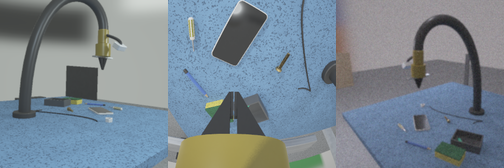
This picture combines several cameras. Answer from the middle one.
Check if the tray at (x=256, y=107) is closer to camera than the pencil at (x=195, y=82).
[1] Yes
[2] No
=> 2
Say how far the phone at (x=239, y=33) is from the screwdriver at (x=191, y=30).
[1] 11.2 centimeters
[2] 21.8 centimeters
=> 1
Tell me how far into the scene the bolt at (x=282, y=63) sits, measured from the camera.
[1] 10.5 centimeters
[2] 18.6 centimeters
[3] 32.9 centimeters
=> 3
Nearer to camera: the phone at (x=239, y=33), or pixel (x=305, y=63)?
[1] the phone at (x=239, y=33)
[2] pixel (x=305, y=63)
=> 1
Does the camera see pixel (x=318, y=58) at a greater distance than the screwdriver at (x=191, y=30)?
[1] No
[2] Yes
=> 2
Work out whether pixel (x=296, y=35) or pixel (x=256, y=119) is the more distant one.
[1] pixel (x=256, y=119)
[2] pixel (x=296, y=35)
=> 1
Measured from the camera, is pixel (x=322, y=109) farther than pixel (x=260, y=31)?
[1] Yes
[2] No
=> 1
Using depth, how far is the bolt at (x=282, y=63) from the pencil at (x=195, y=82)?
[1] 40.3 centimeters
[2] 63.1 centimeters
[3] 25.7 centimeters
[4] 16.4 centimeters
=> 3
